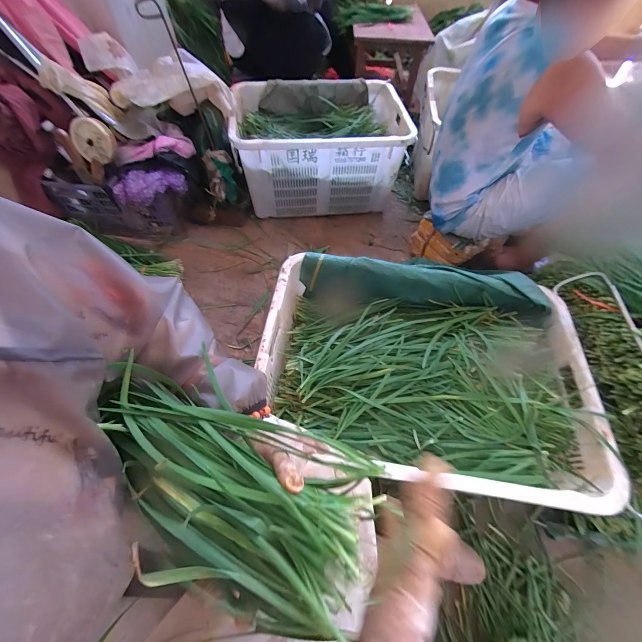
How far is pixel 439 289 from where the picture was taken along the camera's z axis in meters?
0.73

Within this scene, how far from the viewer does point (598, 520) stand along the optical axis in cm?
68.2

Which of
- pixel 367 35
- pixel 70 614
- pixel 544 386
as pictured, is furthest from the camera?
pixel 367 35

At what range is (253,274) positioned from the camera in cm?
109.7

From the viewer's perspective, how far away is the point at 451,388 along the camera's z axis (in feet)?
2.12

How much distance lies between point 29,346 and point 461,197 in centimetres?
98.3

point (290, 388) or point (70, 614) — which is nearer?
point (70, 614)

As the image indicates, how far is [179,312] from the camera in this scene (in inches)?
12.73

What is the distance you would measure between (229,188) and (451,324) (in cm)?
95.6

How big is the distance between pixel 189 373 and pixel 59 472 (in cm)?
13.3

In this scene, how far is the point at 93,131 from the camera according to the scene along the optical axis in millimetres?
848

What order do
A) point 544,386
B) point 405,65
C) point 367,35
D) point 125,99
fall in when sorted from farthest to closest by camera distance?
point 405,65 > point 367,35 > point 125,99 > point 544,386

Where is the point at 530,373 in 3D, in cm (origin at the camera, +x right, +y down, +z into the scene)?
(45.7, 11.5, 63.1)

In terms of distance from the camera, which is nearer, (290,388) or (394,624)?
(394,624)

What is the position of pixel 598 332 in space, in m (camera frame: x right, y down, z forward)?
(0.586, 0.024, 0.610)

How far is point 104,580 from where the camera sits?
0.17 meters

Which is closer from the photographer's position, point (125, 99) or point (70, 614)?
point (70, 614)

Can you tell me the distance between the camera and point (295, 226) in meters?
1.23

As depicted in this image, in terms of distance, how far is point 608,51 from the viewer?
0.89 metres

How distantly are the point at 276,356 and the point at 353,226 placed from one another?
0.84m

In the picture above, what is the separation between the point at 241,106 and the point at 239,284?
0.70 meters

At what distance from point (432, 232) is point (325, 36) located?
0.88m

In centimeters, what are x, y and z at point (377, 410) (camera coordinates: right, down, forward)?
(12.5, 19.7, 63.6)
